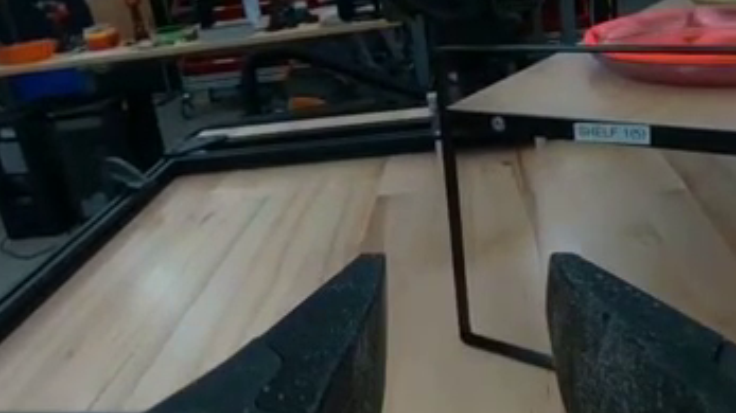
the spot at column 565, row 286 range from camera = 3.7 inches
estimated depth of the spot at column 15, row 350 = 19.4 inches
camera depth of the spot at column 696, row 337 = 2.9 inches
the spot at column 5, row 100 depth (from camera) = 129.3 inches
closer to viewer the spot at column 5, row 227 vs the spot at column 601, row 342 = the spot at column 601, row 342
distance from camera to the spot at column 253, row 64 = 117.5 inches
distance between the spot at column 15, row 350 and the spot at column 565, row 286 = 19.2 inches
